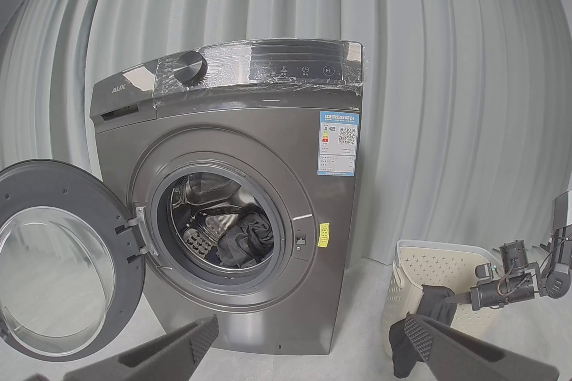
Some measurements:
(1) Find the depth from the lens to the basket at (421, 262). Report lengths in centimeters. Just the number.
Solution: 67.2
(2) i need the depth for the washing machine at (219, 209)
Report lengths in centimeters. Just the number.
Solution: 70.6
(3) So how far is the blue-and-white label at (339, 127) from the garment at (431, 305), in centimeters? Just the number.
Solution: 45.2
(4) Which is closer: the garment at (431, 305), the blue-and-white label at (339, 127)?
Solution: blue-and-white label
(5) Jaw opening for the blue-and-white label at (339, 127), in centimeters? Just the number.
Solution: 6.7
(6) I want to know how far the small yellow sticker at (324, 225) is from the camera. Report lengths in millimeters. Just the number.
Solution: 392
